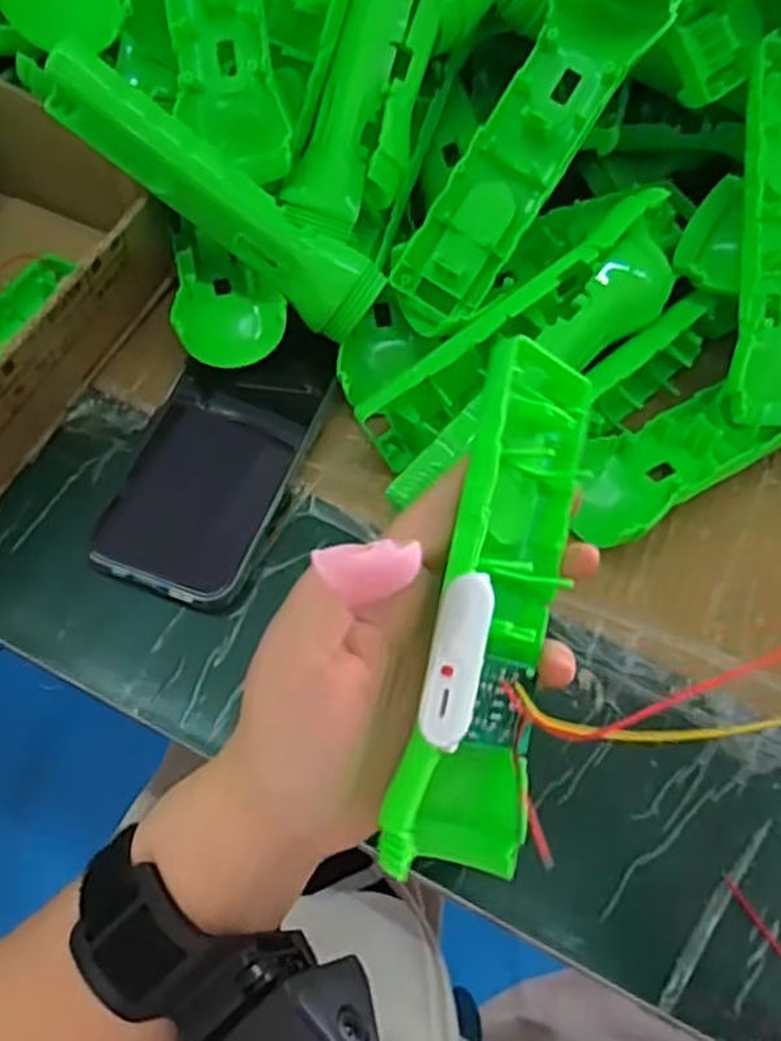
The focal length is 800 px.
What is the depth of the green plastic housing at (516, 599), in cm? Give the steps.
Edges: (530, 338), (399, 880)
Physical span ~ 17.4 cm
Span in pixels = sqrt((530 - 399)**2 + (880 - 338)**2) = 558 px
Distance from the camera = focal length * physical span / span in pixels = 800 * 17.4 / 558 = 24.9 cm
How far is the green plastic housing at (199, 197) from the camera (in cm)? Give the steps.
Edges: (43, 69), (366, 311)
Physical span ~ 17.7 cm
Span in pixels = sqrt((366 - 43)**2 + (311 - 69)**2) = 404 px
Distance from the camera = focal length * physical span / span in pixels = 800 * 17.7 / 404 = 35.0 cm
